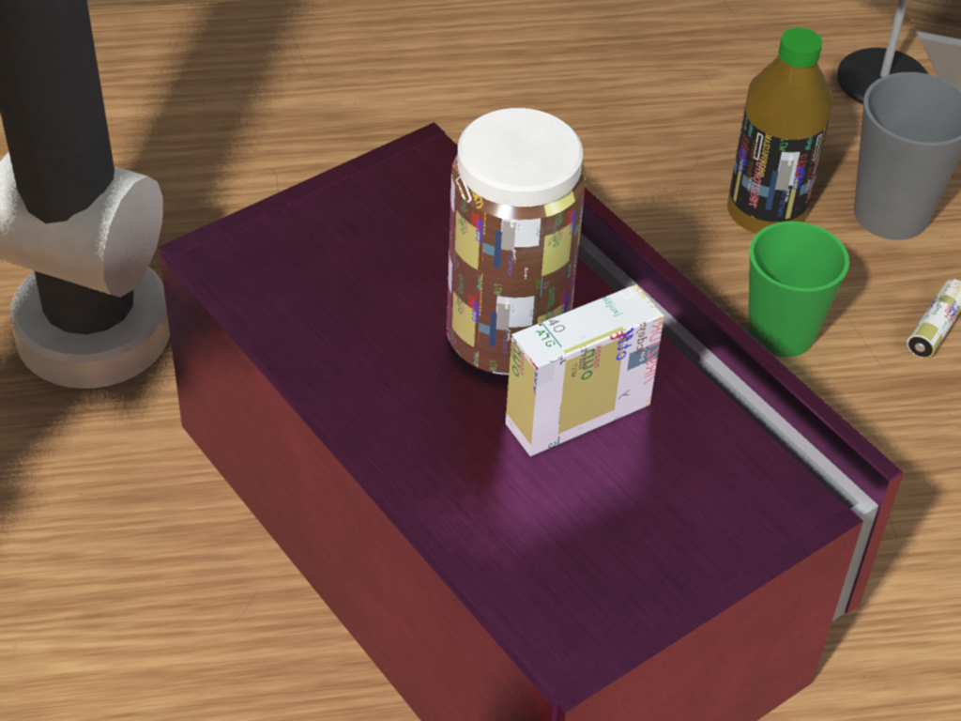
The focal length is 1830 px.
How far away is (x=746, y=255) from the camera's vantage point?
4.630ft

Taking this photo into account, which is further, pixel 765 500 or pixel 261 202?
pixel 261 202

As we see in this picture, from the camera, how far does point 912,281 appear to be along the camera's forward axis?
139.9 centimetres

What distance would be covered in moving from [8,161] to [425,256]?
29.4cm

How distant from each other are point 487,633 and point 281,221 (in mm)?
338

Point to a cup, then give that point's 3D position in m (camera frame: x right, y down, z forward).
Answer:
[798, 266], at (0.233, -0.069, 1.343)

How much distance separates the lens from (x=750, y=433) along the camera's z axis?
3.515 feet

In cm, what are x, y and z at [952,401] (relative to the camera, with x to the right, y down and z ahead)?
(33.9, 2.9, 131.8)

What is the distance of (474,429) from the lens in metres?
1.066

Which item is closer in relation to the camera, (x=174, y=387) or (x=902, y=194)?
(x=174, y=387)

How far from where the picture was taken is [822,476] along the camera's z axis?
1.112 m

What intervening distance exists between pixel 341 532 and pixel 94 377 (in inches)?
11.04

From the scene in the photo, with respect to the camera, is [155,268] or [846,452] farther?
[155,268]

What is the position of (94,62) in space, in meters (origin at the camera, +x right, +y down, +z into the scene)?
(-0.240, -0.185, 1.139)

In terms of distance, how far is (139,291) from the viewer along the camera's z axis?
51.73 inches

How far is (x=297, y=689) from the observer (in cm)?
113.8

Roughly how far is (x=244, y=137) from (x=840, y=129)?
0.490m

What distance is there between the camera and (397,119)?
4.935 feet
